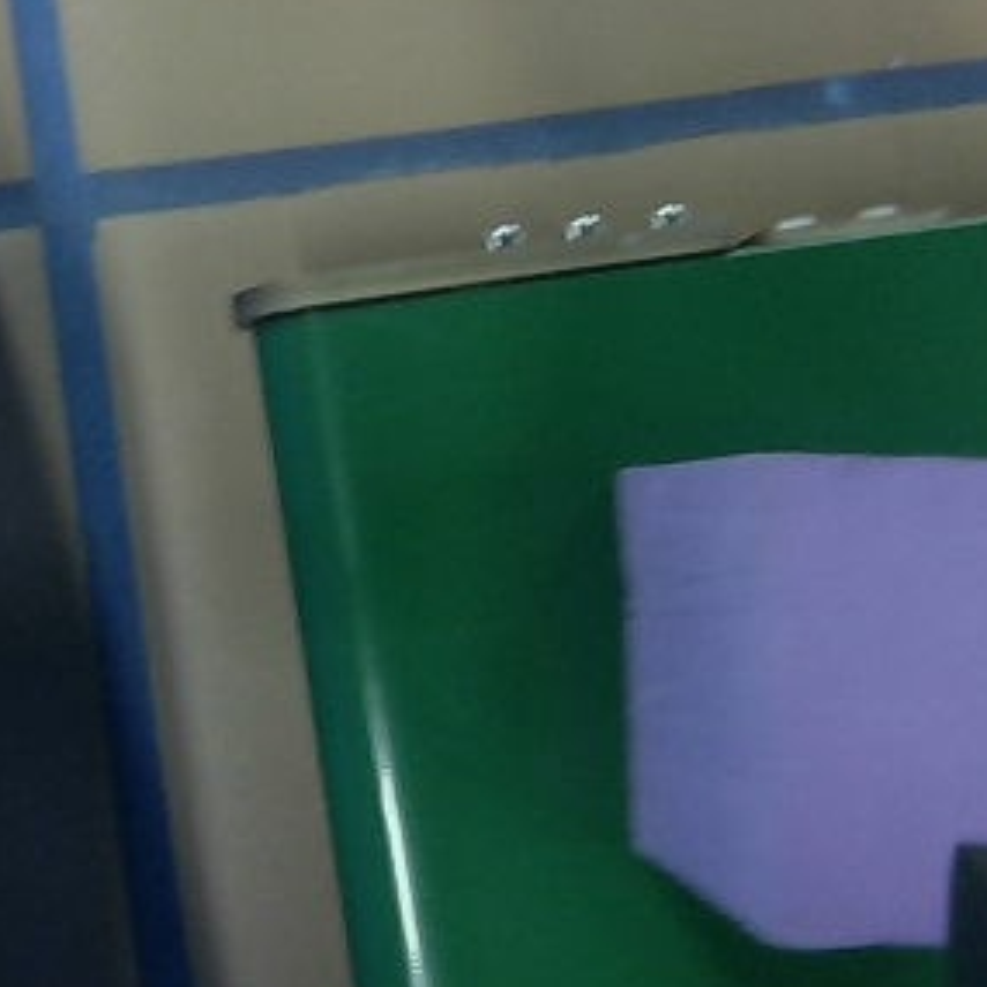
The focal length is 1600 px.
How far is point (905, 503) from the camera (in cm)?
23.5
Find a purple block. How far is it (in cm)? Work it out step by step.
Position in the image: (902, 659)
Endpoints: (928, 458), (928, 943)
Size in the image = 943 − 458 = 485 px
True size ≈ 6.9 cm
Distance = focal length × true size / size in the image = 1600 × 6.9 / 485 = 22.8 cm
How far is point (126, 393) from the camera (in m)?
0.32
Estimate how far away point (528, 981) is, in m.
0.25
